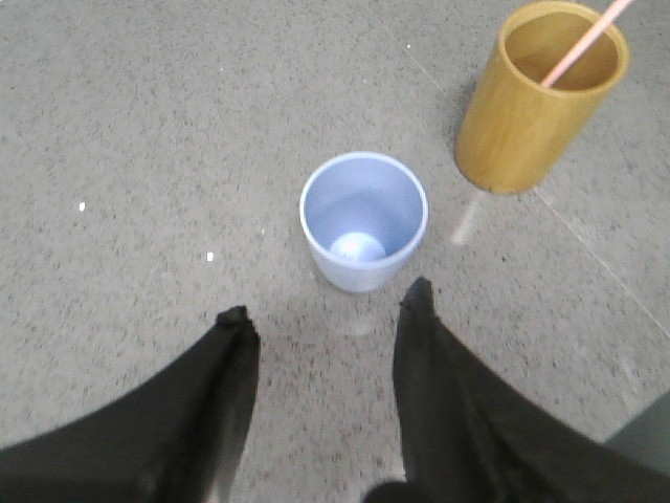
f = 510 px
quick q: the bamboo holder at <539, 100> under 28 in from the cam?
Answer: yep
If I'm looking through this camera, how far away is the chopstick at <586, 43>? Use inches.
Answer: 13.4
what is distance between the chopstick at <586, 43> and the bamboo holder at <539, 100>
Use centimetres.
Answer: 6.0
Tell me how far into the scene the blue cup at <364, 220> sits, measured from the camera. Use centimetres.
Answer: 40.0
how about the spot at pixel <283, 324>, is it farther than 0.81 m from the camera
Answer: nope
